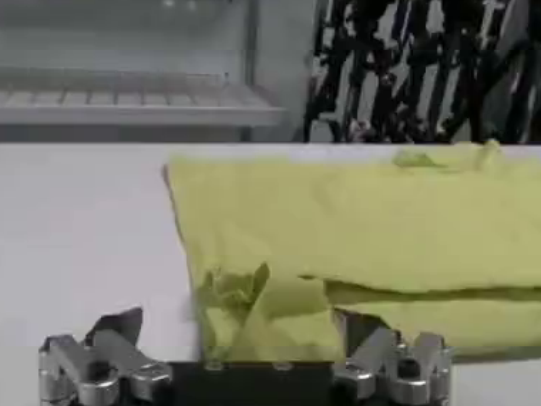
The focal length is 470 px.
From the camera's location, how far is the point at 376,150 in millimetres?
614

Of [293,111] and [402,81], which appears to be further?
[402,81]

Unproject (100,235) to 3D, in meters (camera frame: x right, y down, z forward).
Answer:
(-0.126, 0.024, 0.335)

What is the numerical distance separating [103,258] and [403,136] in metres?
1.122

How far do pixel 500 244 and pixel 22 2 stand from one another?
1.194 m

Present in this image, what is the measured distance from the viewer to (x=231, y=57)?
131.6 cm

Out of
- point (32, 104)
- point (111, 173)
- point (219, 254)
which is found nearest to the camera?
point (219, 254)

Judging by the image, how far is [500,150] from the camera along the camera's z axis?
0.650m

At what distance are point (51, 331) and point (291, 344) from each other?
126 millimetres

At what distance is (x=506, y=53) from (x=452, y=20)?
0.270 m

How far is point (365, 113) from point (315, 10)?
361 mm

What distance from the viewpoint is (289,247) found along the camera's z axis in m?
0.350

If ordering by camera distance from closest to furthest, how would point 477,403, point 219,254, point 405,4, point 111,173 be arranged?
1. point 477,403
2. point 219,254
3. point 111,173
4. point 405,4

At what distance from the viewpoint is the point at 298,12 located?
3.157 ft

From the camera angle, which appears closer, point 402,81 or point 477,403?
point 477,403

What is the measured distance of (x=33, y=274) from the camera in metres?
0.281

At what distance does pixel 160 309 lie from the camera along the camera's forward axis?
10.51 inches

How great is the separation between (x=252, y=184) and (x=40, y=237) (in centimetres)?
19.9

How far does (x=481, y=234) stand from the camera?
0.413m

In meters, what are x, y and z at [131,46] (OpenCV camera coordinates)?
(-0.373, -0.419, 1.220)

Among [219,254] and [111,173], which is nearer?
[219,254]

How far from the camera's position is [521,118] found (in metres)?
1.382

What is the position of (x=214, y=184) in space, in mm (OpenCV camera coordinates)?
(-54, -17, 437)
